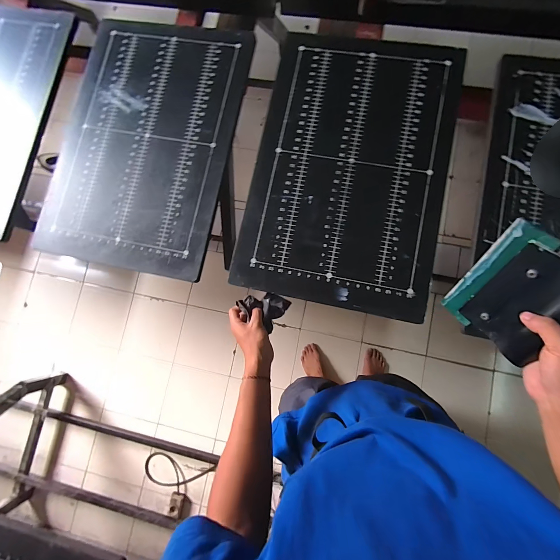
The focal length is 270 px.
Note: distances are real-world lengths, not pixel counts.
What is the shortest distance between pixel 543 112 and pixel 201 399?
1708 mm

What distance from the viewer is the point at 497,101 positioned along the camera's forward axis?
1.921ft

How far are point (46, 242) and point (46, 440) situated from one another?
1570 mm

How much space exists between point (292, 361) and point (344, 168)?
1068 millimetres

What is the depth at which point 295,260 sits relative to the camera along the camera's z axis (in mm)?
565

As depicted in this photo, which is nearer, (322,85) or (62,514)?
(322,85)

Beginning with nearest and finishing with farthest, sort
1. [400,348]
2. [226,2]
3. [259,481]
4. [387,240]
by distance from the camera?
1. [259,481]
2. [387,240]
3. [226,2]
4. [400,348]

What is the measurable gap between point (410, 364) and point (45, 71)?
1.697 m

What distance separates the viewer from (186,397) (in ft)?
4.960

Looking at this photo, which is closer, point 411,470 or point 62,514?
point 411,470

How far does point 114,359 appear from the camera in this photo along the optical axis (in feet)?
5.033

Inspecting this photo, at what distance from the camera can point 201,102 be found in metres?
0.630

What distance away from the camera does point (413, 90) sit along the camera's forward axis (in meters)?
0.588

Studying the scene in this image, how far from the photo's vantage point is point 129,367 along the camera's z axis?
1526mm

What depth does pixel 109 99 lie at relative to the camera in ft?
2.151

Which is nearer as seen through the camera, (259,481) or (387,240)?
(259,481)

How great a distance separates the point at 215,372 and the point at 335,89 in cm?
142.5

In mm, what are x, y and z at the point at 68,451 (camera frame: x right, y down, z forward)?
(-1190, 966, 1536)

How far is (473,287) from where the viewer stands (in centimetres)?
39.9

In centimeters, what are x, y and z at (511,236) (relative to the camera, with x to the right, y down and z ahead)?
(29.4, -5.5, 34.6)

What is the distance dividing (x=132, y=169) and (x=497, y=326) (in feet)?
2.483

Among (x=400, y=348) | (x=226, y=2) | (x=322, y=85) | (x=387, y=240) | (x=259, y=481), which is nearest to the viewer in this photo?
(x=259, y=481)

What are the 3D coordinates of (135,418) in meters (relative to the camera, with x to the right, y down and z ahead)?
(-0.776, 0.745, 1.468)
